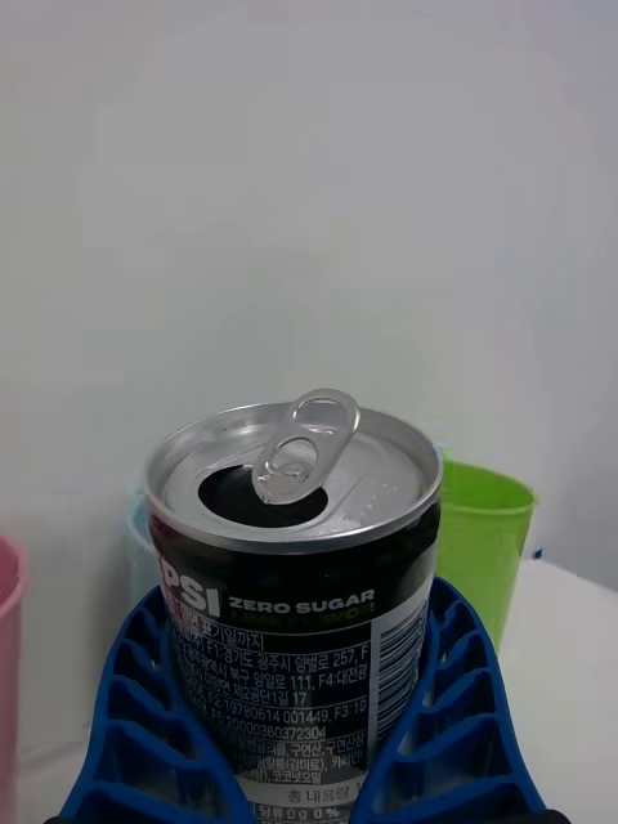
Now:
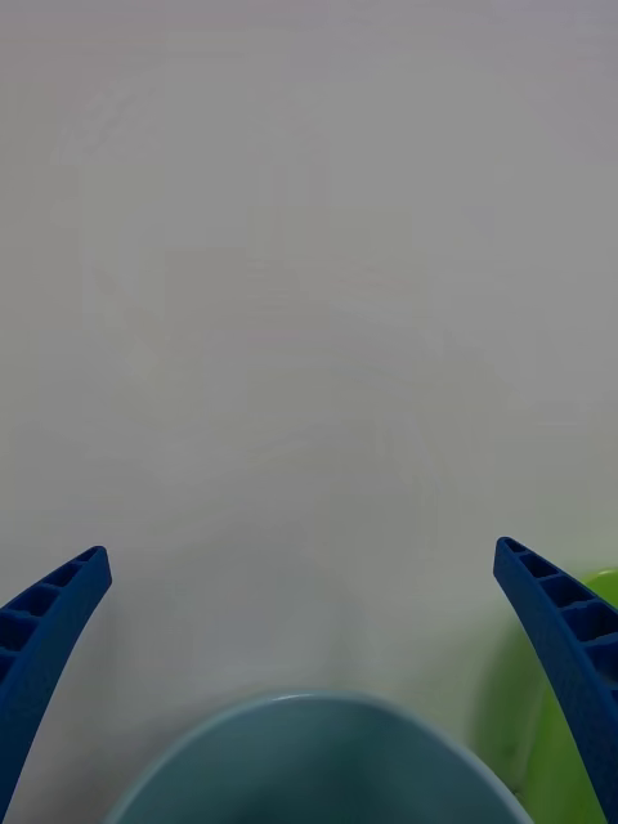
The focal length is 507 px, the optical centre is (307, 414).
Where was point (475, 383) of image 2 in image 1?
[322, 326]
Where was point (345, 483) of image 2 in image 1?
[259, 364]
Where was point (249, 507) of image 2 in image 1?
[212, 366]
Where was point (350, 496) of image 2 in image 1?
[261, 372]
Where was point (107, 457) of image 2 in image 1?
[150, 326]
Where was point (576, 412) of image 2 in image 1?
[373, 353]
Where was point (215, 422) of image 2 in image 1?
[200, 319]
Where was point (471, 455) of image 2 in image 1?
[321, 364]
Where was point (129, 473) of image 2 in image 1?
[160, 335]
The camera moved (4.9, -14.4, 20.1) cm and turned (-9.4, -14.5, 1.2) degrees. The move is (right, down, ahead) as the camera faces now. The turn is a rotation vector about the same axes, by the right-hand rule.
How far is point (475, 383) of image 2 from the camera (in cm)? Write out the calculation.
Match in image 1: (322, 326)
Lens distortion: small
With the camera's turn undone = (322, 326) rotated by (9.4, 14.5, -1.2) degrees = (455, 229)
Shift in y = 229 − 383 = -154 px
Pixels from centre = 229 − 414 = -185 px
Depth = (focal length × move down − pixels from centre × move ahead) ÷ shift = (507 × (-14.4) − (-185) × 20.1) ÷ (-154) = (-7300.8 − (-3718.5)) ÷ (-154) = -3582.3 ÷ (-154) = 23.3 cm
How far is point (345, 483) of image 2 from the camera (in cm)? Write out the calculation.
Match in image 1: (259, 364)
Lens distortion: small
With the camera's turn undone = (259, 364) rotated by (9.4, 14.5, -1.2) degrees = (387, 276)
Shift in y = 276 − 483 = -207 px
Pixels from centre = 276 − 414 = -138 px
Depth = (focal length × move down − pixels from centre × move ahead) ÷ shift = (507 × (-14.4) − (-138) × 20.1) ÷ (-207) = (-7300.8 − (-2773.8)) ÷ (-207) = -4527 ÷ (-207) = 21.9 cm
